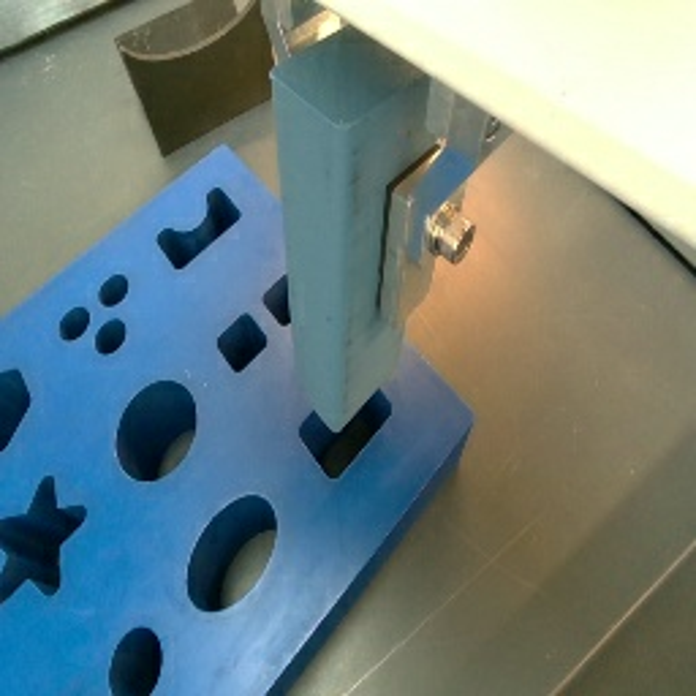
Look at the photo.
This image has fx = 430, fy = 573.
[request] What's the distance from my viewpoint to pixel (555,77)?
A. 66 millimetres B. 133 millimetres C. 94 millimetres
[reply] A
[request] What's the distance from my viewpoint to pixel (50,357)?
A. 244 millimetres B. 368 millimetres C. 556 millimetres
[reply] A
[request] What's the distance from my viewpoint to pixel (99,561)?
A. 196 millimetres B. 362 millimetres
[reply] A
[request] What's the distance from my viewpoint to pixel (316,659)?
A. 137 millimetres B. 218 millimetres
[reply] B
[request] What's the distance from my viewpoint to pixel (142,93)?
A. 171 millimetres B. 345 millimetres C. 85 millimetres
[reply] B
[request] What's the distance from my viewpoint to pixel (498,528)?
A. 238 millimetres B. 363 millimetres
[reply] A
